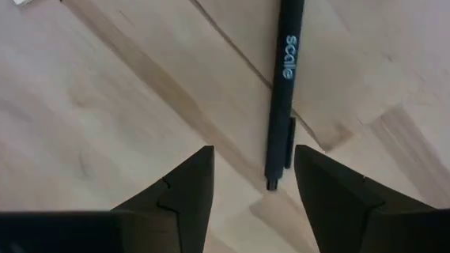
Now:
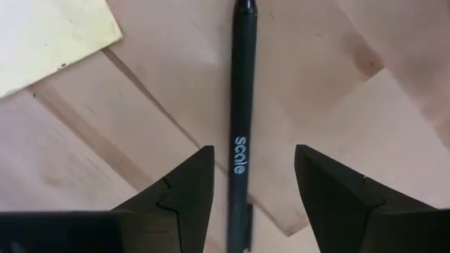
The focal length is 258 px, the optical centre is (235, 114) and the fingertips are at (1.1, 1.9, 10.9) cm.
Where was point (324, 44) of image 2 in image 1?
out of view
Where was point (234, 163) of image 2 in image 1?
[283, 65]
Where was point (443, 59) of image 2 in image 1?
out of view
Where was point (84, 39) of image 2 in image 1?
out of view
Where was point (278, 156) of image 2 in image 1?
[325, 65]
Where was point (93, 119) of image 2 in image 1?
[128, 27]
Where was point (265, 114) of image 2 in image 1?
[315, 14]
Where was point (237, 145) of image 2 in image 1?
[287, 44]
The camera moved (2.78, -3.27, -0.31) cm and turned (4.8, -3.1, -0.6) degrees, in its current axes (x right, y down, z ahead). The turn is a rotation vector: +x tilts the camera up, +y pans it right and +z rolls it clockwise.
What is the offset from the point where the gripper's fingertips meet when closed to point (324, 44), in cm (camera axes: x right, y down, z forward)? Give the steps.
Same point in image 1: out of view, so can't triangulate
Depth by eye: about 10.4 cm
Right of the camera = (x - centre x) * depth / focal length = (324 - 235) * 10.4 / 258 = 3.6 cm
Down from the camera = (y - centre y) * depth / focal length = (44 - 114) * 10.4 / 258 = -2.8 cm
Offset = (right, down, depth) - fingertips = (3.6, -2.8, 10.4) - (1.1, 1.9, 10.9) = (2.5, -4.7, -0.5) cm
Between the fingers? no
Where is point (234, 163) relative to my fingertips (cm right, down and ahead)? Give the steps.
Same point in image 1: (283, 65)
Lens distortion: small
Without the rotation = (283, 65) rotated by (-4.8, 3.1, 0.6) degrees = (297, 87)
Disparity in y = 87 - 163 = -76 px
Pixels from centre = 87 - 114 = -27 px
Depth = (focal length * move down - pixels from centre * move ahead) / disparity = (258 * (-3.27) - (-27) * (-0.31)) / (-76) = (-843.66 - 8.37) / (-76) = -852.03 / (-76) = 11.2 cm
Right of the camera = (x - centre x) * depth / focal length = (234 - 235) * 11.2 / 258 = 0.0 cm
Down from the camera = (y - centre y) * depth / focal length = (163 - 114) * 11.2 / 258 = 2.1 cm
Offset = (right, down, depth) - fingertips = (0.0, 2.1, 11.2) - (1.1, 1.9, 10.9) = (-1.1, 0.2, 0.3) cm
Between the fingers? yes
